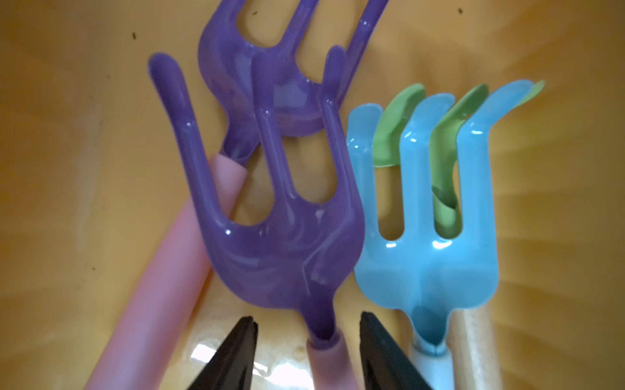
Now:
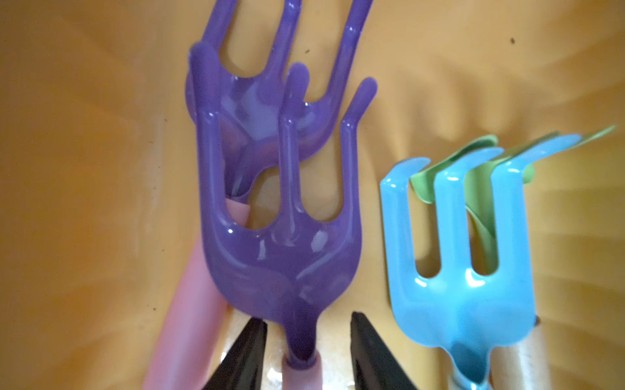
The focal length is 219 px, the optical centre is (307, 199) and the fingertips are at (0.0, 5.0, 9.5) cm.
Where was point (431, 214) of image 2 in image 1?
[393, 174]
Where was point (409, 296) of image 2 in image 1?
[372, 259]
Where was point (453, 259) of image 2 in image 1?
[417, 223]
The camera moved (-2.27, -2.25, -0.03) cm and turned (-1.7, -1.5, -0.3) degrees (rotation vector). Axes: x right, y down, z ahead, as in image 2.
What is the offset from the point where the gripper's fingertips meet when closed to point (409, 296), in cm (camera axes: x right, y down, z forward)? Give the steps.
In image 1: (372, 259)
Lens distortion: small
Without the rotation = (372, 259) rotated by (1.7, 1.5, 0.3) degrees = (377, 253)
Parallax in y = 253 - 296 = -43 px
Pixels from centre = 253 - 199 = 54 px
Depth = (focal length × move down - pixels from centre × move ahead) / parallax = (219 × (-2.25) - 54 × (-0.03)) / (-43) = (-492.75 - (-1.62)) / (-43) = -491.13 / (-43) = 11.4 cm
Right of the camera ≈ 5.3 cm
Down from the camera ≈ 4.8 cm
Offset = (right, down, depth) - fingertips = (5.3, 4.8, 11.4) - (0.0, 5.0, 9.5) = (5.3, -0.2, 1.9) cm
Between the fingers? no
